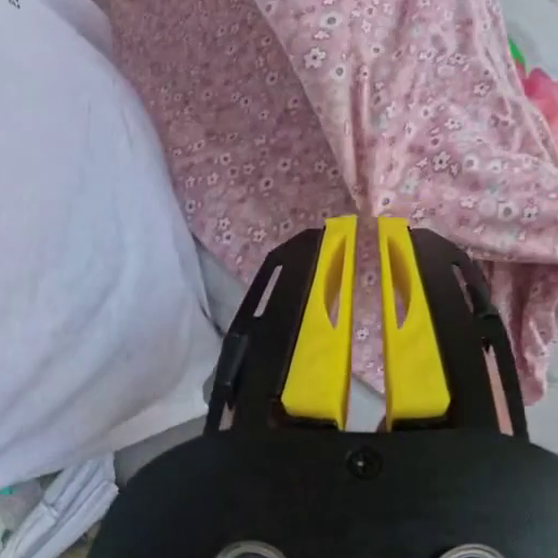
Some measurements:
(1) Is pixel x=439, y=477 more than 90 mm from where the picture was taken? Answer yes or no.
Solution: no
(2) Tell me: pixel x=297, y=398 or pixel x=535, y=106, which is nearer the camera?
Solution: pixel x=297, y=398
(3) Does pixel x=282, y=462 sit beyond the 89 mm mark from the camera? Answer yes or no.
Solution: no
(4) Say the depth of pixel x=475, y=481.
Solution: 39 mm
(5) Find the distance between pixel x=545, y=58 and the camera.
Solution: 158 mm
